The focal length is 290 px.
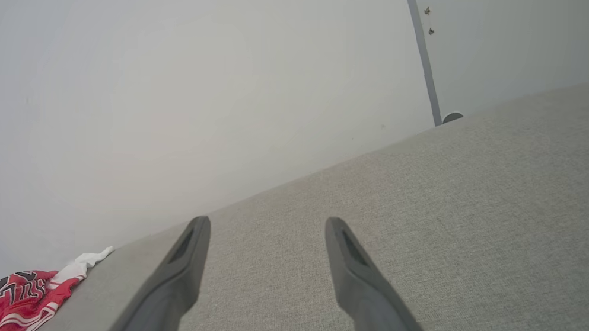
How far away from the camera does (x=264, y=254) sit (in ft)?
1.046

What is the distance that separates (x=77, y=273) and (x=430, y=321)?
56.6 centimetres

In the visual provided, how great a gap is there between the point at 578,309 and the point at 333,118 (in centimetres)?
48.0

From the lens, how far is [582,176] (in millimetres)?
260

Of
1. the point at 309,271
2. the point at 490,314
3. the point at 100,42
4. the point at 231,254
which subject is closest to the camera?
the point at 490,314

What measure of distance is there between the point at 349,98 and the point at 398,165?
0.851 ft

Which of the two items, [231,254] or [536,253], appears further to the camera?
[231,254]

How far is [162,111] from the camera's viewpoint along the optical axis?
59.3 cm

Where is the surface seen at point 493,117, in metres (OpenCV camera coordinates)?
(0.252, -0.061, 0.399)

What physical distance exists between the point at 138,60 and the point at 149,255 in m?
0.373

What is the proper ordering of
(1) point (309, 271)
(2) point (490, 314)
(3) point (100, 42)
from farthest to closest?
1. (3) point (100, 42)
2. (1) point (309, 271)
3. (2) point (490, 314)

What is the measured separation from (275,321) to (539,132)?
336 millimetres

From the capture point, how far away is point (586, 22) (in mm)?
597

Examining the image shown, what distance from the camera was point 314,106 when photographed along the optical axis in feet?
1.978

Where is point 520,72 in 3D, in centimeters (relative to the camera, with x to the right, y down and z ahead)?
(45.7, -18.9, 63.8)

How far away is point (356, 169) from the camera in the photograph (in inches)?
16.20

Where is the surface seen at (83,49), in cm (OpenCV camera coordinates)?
(-41.0, -22.9, 53.4)

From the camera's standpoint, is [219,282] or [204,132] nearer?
[219,282]

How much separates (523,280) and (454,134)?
0.755 ft

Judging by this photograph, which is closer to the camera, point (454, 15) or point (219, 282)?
point (219, 282)

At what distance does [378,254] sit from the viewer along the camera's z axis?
26.1 cm

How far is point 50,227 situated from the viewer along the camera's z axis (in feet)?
2.297

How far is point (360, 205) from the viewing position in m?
0.330
